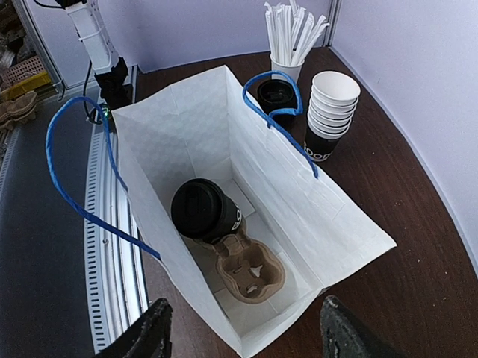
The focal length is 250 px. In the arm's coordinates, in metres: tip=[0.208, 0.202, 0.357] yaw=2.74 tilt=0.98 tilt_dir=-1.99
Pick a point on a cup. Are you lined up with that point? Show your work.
Cup: at (205, 214)
Going straight down, the gripper lands at: (242, 320)
Gap right in the picture ~ -0.050 m
Gap up in the picture ~ 0.140 m
Picture right, in the arm's axes = (cos(yaw), sin(yaw)) = (cos(2.74), sin(2.74)) = (-0.920, 0.391)
Picture up, in the arm's axes = (-sin(yaw), cos(yaw)) = (-0.391, -0.920)
Move = gap right * picture right + gap up * picture up = -0.050 * (-0.920, 0.391) + 0.140 * (-0.391, -0.920) = (-0.009, -0.148) m
Goal = tip + move = (0.208, 0.202) + (-0.009, -0.148) = (0.199, 0.054) m
Distance to move = sqrt((-0.009)**2 + (-0.148)**2) = 0.148 m
Lined up (within 0.02 m)? 0.148 >= 0.02, so no
